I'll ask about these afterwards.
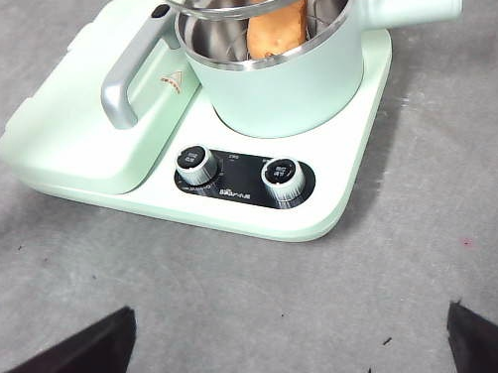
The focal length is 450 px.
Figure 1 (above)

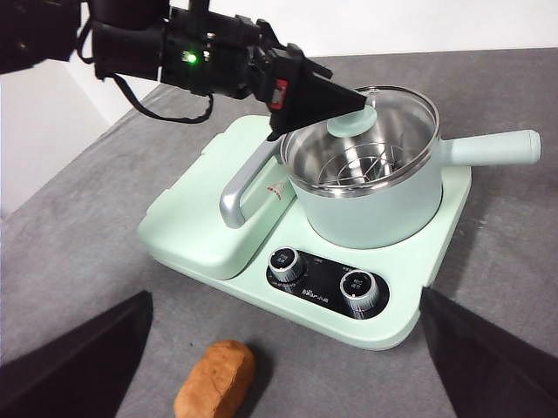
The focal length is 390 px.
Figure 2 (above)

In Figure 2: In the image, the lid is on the right.
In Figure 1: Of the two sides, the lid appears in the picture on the left.
